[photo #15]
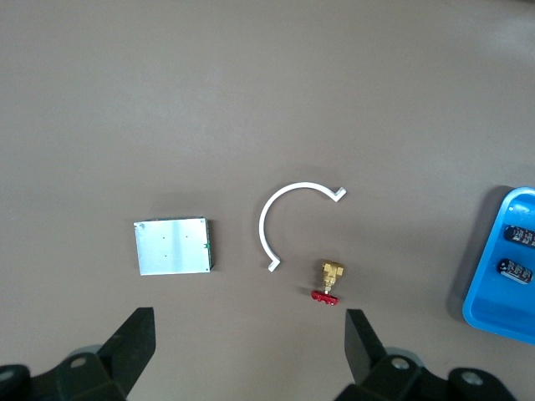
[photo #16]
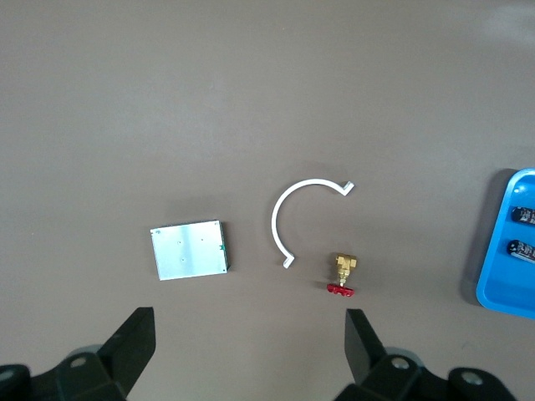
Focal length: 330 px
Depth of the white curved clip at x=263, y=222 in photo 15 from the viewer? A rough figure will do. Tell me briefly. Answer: Close to 60 centimetres.
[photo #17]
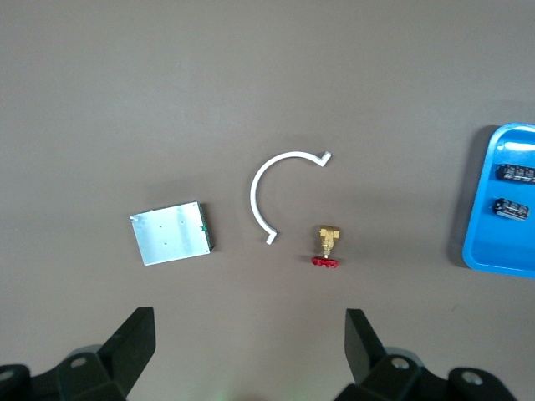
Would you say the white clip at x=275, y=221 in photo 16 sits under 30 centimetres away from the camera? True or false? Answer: false
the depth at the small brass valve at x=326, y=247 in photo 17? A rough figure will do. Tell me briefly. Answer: Looks like 59 centimetres.
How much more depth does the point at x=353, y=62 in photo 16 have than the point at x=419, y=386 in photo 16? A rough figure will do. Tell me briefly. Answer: My estimate is 48 centimetres.
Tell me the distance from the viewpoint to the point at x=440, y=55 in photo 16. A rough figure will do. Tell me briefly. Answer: It's 57 centimetres away.
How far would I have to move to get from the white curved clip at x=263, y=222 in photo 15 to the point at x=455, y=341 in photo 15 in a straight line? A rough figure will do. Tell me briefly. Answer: They're about 43 centimetres apart.
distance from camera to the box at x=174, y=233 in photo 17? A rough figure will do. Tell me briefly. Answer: The depth is 59 centimetres.
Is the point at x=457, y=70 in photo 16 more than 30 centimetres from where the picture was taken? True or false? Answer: true
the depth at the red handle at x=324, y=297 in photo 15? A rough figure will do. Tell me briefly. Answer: The depth is 57 centimetres.
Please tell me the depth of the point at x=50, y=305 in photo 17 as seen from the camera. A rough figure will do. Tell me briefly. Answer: It's roughly 67 centimetres from the lens.
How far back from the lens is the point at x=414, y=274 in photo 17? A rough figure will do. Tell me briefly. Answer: Depth: 62 centimetres.
